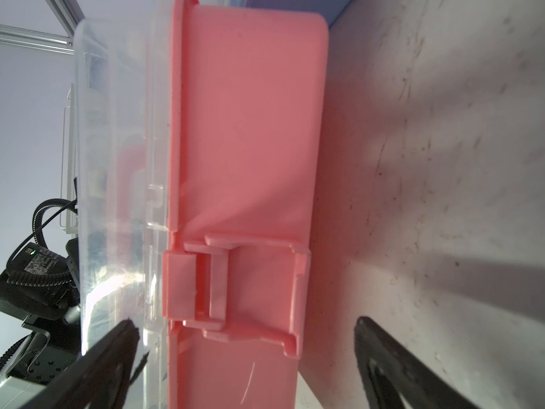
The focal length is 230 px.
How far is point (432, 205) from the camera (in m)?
0.099
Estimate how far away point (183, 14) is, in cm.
8.8
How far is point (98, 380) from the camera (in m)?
0.072
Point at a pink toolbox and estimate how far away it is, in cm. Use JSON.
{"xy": [200, 91], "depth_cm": 9.1}
